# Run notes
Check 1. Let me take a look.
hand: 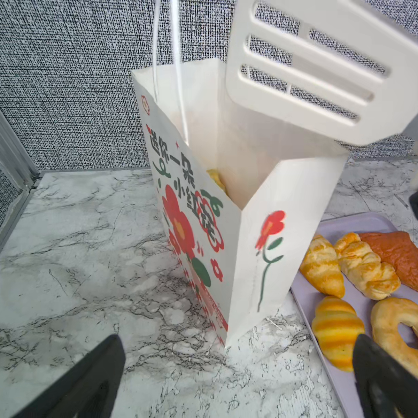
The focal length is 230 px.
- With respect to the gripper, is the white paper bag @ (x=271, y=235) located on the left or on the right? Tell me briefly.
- I'm going with right.
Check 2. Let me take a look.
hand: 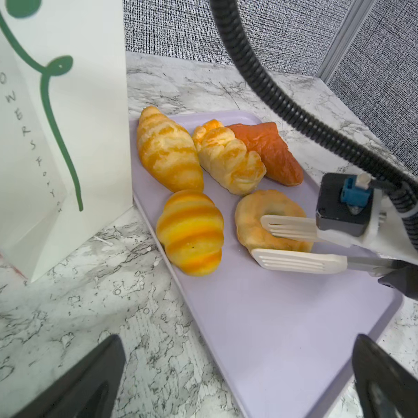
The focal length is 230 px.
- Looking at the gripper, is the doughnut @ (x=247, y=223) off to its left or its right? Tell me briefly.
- right
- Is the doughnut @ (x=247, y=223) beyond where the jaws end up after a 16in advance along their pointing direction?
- No
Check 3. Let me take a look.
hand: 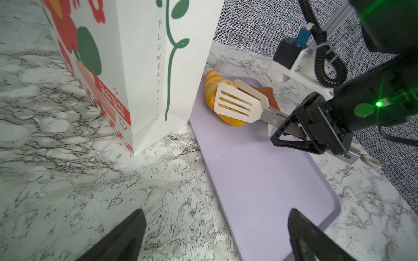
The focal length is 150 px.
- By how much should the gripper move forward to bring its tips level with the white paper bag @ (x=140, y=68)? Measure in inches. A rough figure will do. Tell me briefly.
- Roughly 3in ahead of the tips.
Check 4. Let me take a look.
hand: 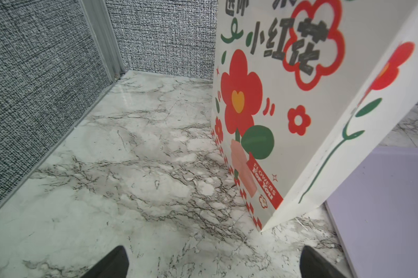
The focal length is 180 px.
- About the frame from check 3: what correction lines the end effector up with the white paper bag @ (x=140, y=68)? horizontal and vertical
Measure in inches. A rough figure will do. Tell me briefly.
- 2in left and 3in up to line up with the white paper bag @ (x=140, y=68).
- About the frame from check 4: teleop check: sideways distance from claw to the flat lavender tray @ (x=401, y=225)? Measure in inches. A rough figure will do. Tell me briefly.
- Looks like 11in right.
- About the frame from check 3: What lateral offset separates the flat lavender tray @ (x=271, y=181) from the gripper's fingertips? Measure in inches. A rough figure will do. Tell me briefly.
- Looks like 4in right.
